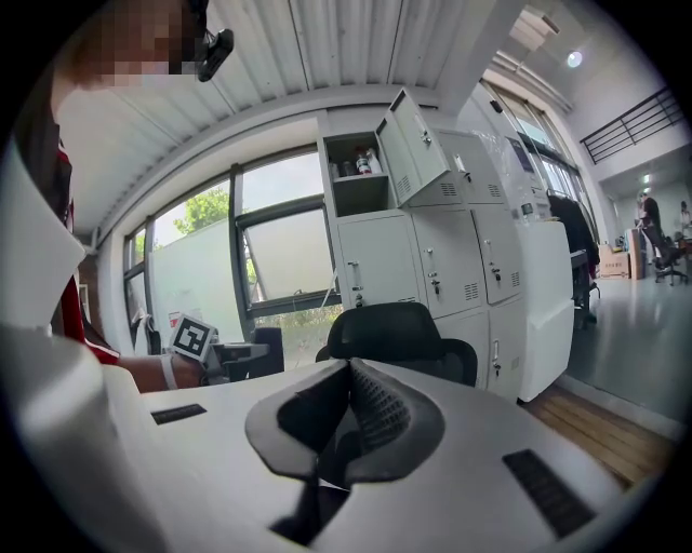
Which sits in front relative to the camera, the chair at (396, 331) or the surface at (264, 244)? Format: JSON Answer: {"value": "chair at (396, 331)"}
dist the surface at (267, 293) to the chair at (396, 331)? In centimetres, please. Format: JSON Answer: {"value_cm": 129.6}
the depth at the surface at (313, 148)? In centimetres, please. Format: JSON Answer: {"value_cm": 137.3}
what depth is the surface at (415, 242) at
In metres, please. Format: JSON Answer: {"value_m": 0.596}
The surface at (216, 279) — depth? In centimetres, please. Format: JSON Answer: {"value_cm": 135.6}
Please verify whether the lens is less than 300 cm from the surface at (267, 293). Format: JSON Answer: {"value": true}
